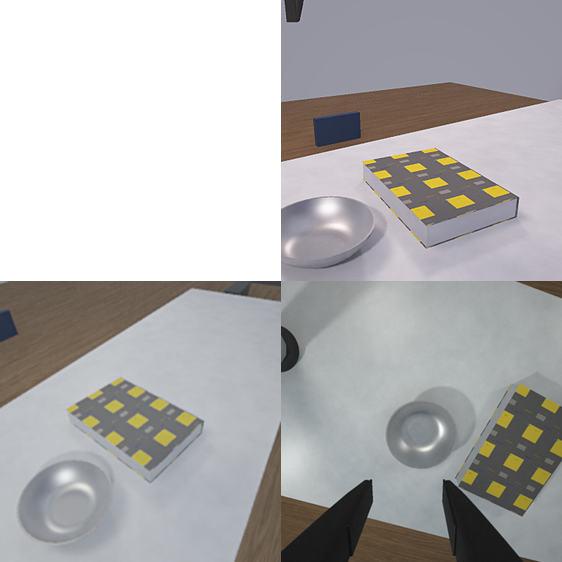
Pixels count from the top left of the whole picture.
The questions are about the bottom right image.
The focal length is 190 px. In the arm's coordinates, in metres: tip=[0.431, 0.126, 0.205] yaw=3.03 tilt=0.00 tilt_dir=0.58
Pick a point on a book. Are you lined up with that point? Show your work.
Book: at (519, 449)
Spot straight below the gripper: (415, 416)
Offset right in the picture ≈ 0.212 m
Offset up in the picture ≈ -0.061 m
Picture right, in the arm's axes = (cos(yaw), sin(yaw)) = (cos(3.03), sin(3.03)) = (-0.994, 0.111)
Picture up, in the arm's axes = (-sin(yaw), cos(yaw)) = (-0.111, -0.994)
Move = offset right × picture right + offset up × picture up = 0.212 × (-0.994, 0.111) + (-0.061) × (-0.111, -0.994) = (-0.204, 0.084) m
Goal = tip + move = (0.431, 0.126) + (-0.204, 0.084) = (0.227, 0.210) m
Length of the move = √((-0.204)² + 0.084²) = 0.221 m
Lined up (within 0.02 m)? 0.221 ≥ 0.02, so no
